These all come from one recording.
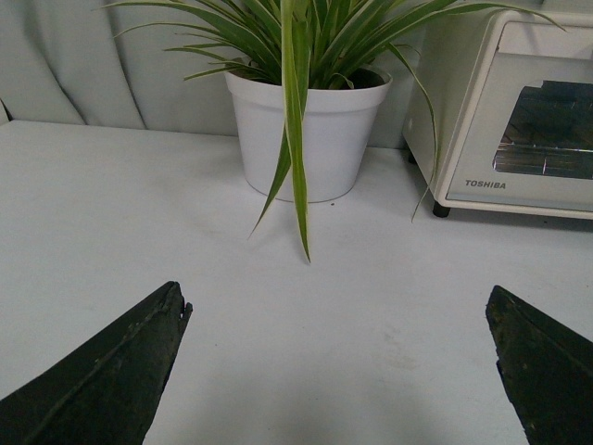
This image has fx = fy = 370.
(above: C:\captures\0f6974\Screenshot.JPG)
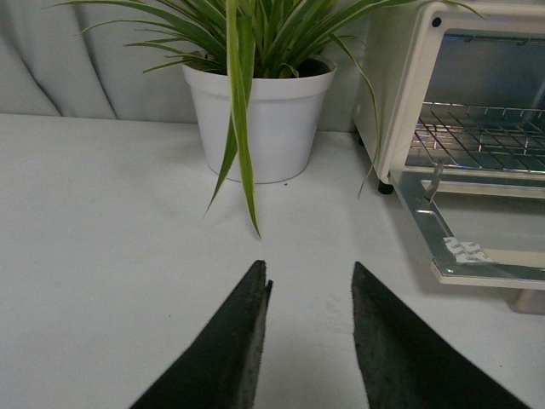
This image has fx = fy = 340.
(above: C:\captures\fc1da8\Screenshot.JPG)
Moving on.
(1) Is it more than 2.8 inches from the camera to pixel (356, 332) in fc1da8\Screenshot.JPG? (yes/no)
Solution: yes
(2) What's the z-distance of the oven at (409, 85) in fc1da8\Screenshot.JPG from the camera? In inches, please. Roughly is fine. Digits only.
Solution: 13
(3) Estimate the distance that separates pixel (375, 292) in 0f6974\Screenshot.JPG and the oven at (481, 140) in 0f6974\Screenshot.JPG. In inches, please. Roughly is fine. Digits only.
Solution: 7
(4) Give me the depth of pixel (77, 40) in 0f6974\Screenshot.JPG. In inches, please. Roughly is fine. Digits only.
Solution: 19
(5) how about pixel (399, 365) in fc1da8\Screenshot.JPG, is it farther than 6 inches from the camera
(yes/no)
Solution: no
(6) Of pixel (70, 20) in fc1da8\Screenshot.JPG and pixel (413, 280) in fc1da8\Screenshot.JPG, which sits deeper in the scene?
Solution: pixel (70, 20) in fc1da8\Screenshot.JPG
